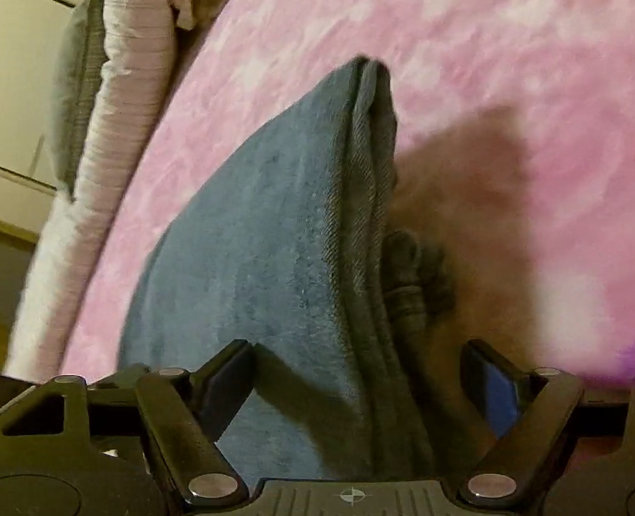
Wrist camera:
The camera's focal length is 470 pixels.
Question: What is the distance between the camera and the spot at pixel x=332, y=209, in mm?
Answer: 123 mm

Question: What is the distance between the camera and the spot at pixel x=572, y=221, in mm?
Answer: 131 mm

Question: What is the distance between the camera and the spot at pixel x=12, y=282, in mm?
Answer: 3023 mm

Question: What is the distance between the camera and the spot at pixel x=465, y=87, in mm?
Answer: 190 mm

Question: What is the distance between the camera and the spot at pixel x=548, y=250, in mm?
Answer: 136 mm

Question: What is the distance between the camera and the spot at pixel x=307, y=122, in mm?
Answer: 146 mm

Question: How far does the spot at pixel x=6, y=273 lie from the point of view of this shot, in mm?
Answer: 3005 mm

